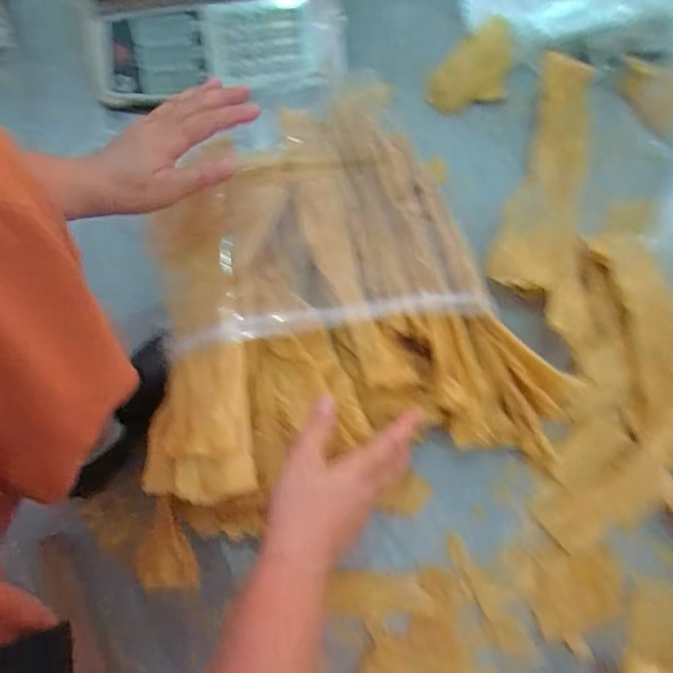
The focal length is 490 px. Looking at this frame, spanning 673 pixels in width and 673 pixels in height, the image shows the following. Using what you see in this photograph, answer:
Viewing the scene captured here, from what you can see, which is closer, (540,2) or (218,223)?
(218,223)

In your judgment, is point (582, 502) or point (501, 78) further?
point (501, 78)

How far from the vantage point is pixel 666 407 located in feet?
1.733

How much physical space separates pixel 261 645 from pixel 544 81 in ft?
2.336

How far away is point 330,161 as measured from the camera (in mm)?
499

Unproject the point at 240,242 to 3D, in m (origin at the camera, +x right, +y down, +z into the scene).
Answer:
(-0.093, -0.091, 0.472)

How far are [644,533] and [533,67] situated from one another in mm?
592

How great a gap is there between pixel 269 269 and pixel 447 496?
0.329 meters

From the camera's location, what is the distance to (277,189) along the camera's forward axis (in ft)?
1.617

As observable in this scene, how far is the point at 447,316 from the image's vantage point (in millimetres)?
460

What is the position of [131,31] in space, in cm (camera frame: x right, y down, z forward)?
(-26.4, -39.3, 62.8)

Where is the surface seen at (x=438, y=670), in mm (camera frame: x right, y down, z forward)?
(104, 343, 500)

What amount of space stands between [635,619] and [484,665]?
0.177 meters

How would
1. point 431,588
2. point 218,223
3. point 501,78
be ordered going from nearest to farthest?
1. point 218,223
2. point 431,588
3. point 501,78

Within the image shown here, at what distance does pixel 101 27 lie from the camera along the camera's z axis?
0.637 metres

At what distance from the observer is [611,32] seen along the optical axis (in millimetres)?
628

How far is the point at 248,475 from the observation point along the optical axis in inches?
14.63

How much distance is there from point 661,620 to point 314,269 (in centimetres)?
51.8

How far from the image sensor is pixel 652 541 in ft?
1.758

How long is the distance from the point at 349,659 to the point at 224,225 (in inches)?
18.14

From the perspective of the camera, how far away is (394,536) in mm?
572

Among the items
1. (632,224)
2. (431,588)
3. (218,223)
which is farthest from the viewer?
(632,224)

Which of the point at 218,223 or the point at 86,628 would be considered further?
the point at 86,628
